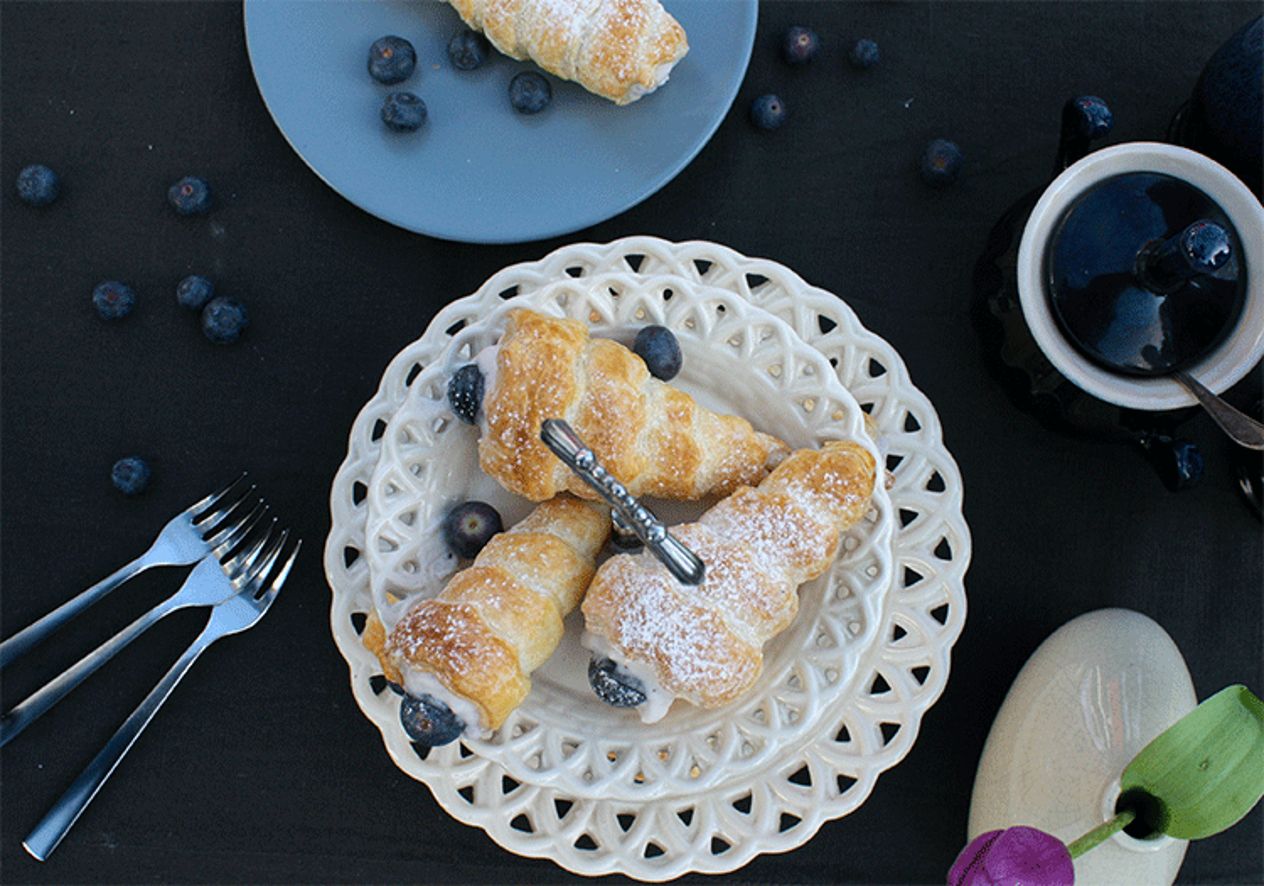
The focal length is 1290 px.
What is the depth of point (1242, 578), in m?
0.513
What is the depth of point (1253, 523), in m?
0.515
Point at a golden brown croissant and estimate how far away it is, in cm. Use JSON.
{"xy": [607, 420], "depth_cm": 41.2}
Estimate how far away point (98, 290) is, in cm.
51.8
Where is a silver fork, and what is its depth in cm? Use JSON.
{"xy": [150, 706], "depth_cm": 49.5}
